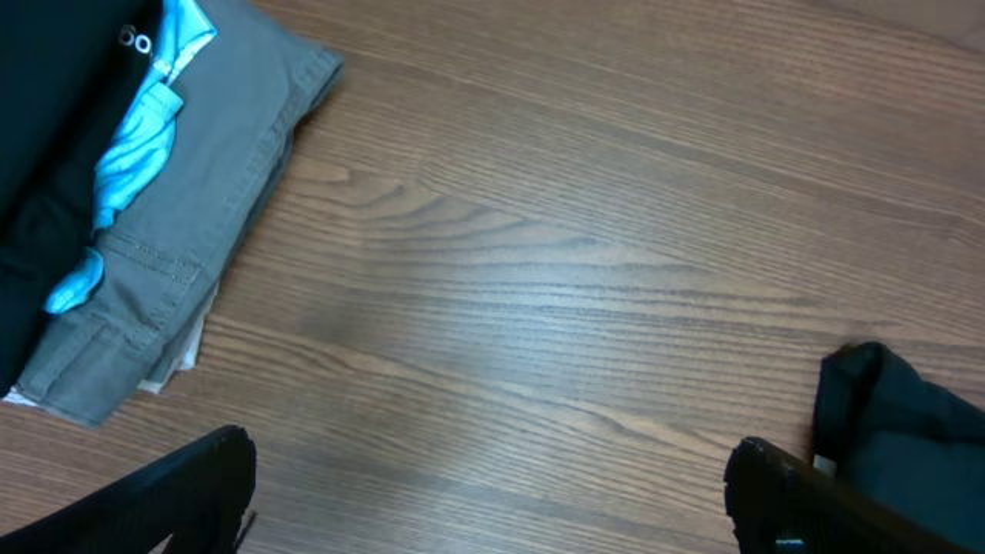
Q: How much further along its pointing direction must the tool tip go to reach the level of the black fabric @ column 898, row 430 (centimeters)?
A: Approximately 20 centimeters.
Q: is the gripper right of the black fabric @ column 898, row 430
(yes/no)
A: No.
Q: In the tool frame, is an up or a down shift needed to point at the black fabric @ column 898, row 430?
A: Down.
